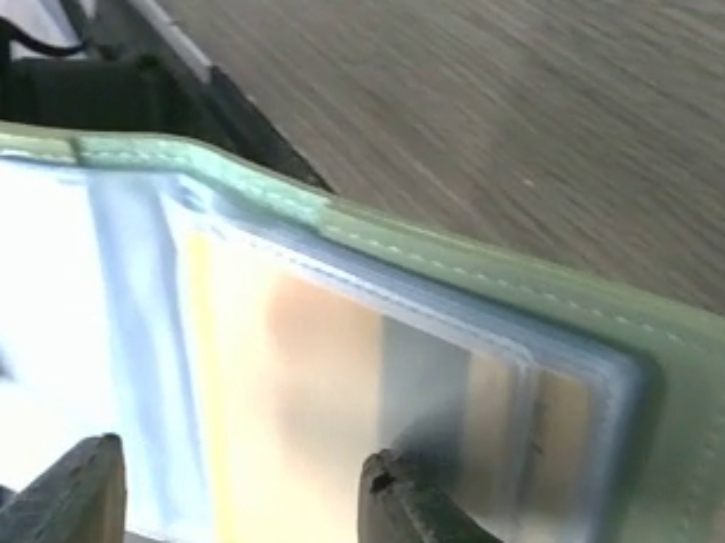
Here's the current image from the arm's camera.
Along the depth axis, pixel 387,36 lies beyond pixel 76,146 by 6in.
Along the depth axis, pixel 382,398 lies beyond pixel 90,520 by 1in.
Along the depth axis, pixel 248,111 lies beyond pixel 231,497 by 8in.
